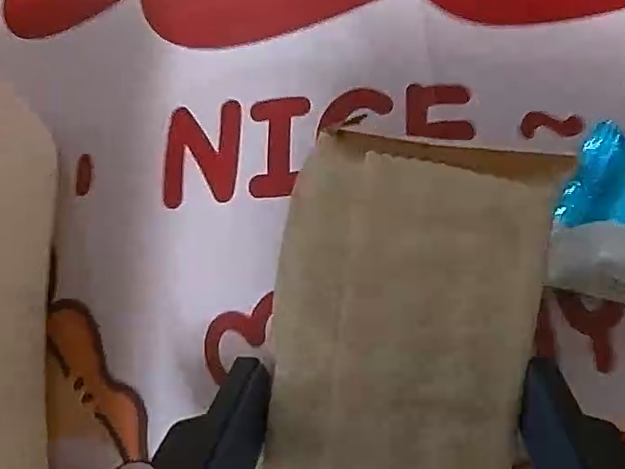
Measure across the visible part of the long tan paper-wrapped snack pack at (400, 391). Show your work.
Real span: about 5.1 cm
Edges: (275, 368), (517, 414)
Span in pixels = sqrt((517 - 275)^2 + (414 - 368)^2) = 246 px
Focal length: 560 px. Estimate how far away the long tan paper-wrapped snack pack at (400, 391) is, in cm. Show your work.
Distance from the camera = focal length * real span / span in pixels = 560 * 5.1 / 246 = 11.6 cm
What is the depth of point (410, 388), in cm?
11.0
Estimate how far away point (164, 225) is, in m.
0.147
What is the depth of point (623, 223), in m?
0.134
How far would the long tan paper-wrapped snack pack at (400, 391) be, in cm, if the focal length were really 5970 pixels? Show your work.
Distance from the camera = focal length * real span / span in pixels = 5970 * 5.1 / 246 = 123.8 cm
